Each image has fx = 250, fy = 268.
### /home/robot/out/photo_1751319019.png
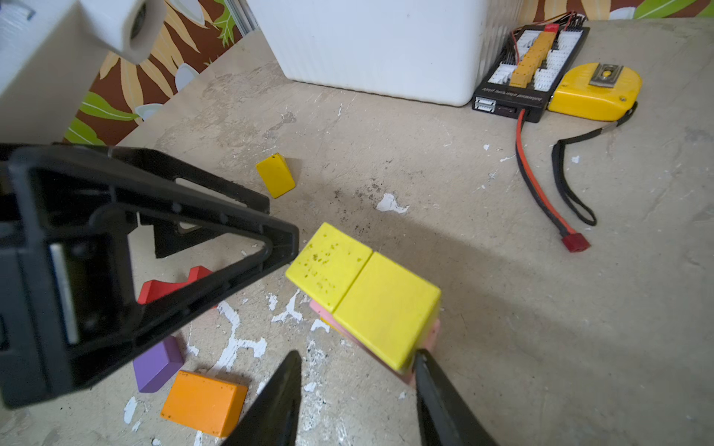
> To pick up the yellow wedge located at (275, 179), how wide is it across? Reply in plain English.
The yellow wedge located at (275, 179): about 0.032 meters.
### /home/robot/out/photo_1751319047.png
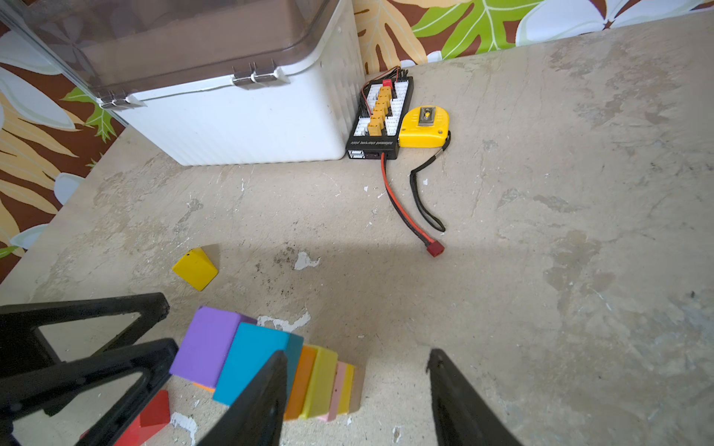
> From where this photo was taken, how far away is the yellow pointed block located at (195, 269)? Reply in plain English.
Approximately 0.302 meters.
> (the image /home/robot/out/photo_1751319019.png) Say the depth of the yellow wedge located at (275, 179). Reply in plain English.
Maybe 0.288 meters.
